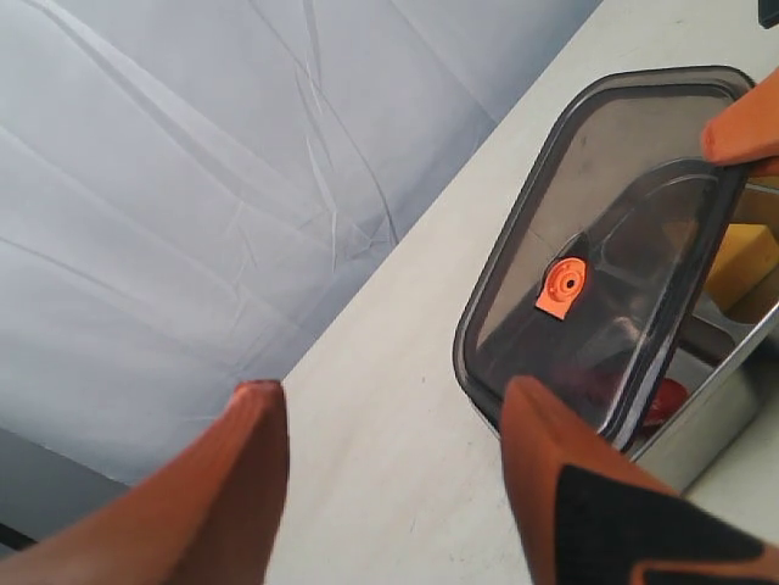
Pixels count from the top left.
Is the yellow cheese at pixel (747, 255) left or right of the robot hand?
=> right
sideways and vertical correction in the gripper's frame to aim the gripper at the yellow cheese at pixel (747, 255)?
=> right by 20.3 centimetres / down by 4.4 centimetres
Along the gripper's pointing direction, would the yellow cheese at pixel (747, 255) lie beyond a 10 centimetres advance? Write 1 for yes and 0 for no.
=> 1
